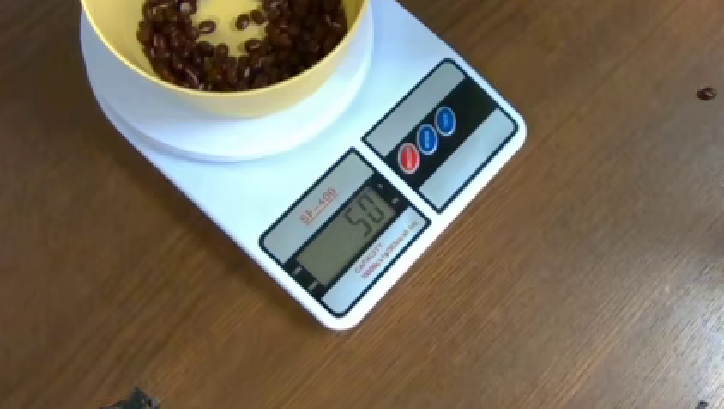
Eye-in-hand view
Please tell me the depth of point <464, 280> as seen from the camera.

Close to 29.1 cm.

Is point <543, 0> nearer the camera than point <222, 9>, or is it the reverse?

Point <222, 9>, it seems.

From this vantage point, how far off is point <177, 76>?

Around 27.1 cm.

Guess how far point <452, 117> is from the lens.

Looks like 29.6 cm.

How far away from the viewer does point <242, 236> sit?

Close to 27.6 cm.

Say the depth of point <561, 47>.

Roughly 33.1 cm from the viewpoint.

